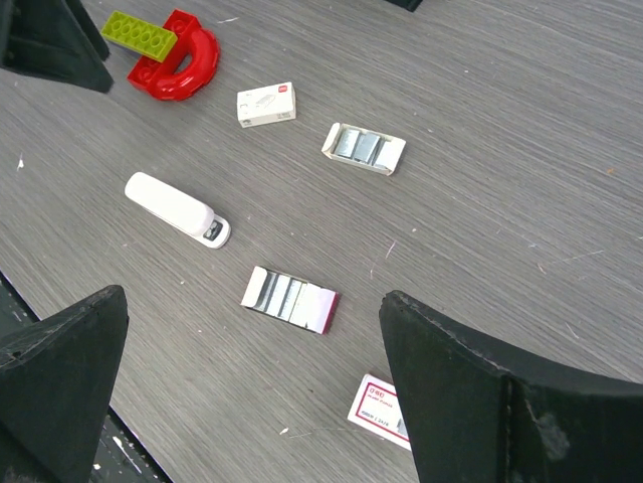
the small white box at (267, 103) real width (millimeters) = 35
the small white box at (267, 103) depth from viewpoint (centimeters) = 41.2
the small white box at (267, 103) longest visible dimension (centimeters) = 5.6
